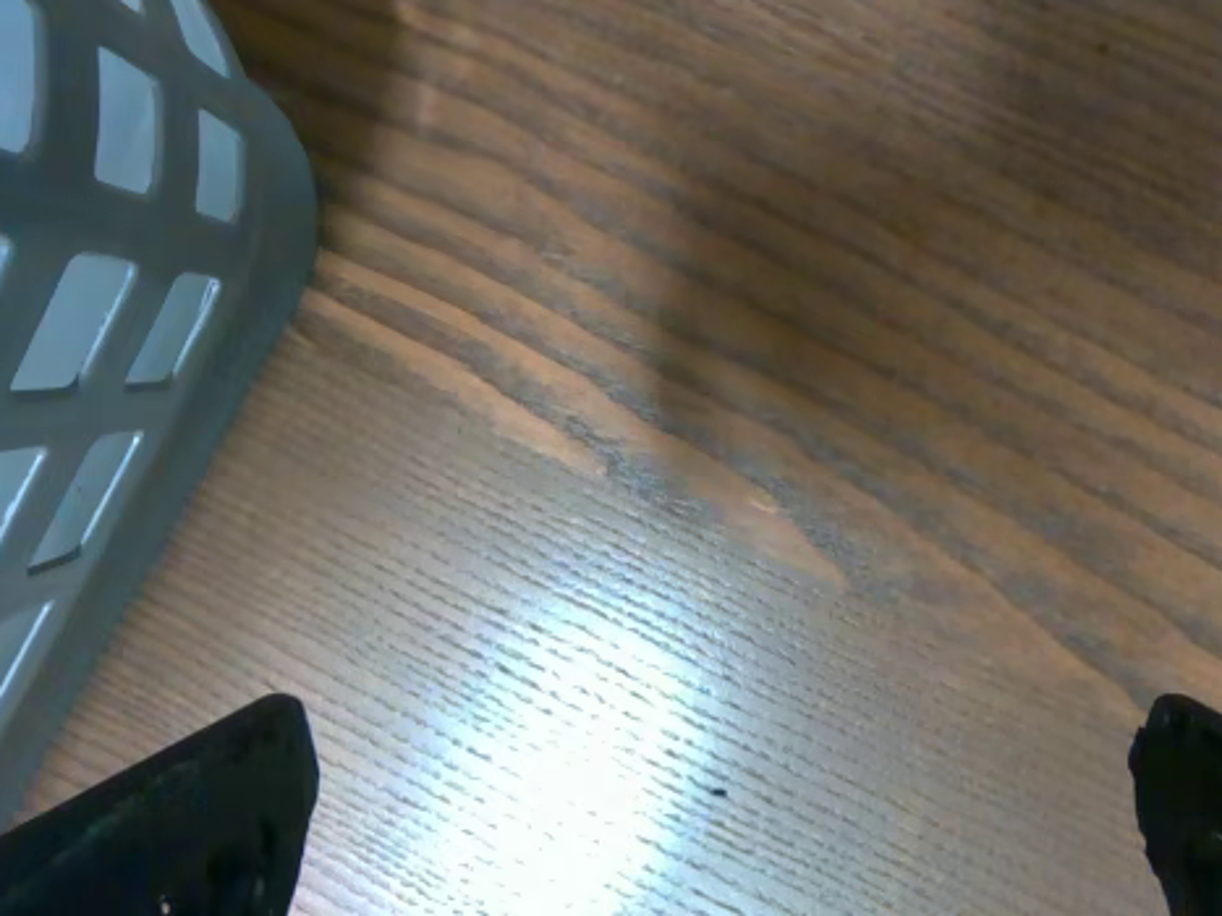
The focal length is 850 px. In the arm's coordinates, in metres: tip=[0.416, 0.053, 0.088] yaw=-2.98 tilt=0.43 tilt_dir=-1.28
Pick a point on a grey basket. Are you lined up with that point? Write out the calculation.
Grey basket: pixel (95, 184)
Going straight down, the gripper lands at: (739, 581)
Error right in the picture: about -0.090 m
Error up in the picture: about 0.069 m
Picture right, in the arm's axes = (cos(yaw), sin(yaw)) = (cos(-2.98), sin(-2.98)) = (-0.987, -0.161)
Picture up, in the arm's axes = (-sin(yaw), cos(yaw)) = (0.161, -0.987)
Move = error right * picture right + error up * picture up = -0.090 * (-0.987, -0.161) + 0.069 * (0.161, -0.987) = (0.100, -0.054) m
Target = tip + move = (0.416, 0.053) + (0.100, -0.054) = (0.516, -0.001) m
Distance to move = sqrt(0.100^2 + (-0.054)^2) = 0.114 m
Lined up (within 0.02 m)? 0.114 >= 0.02, so no
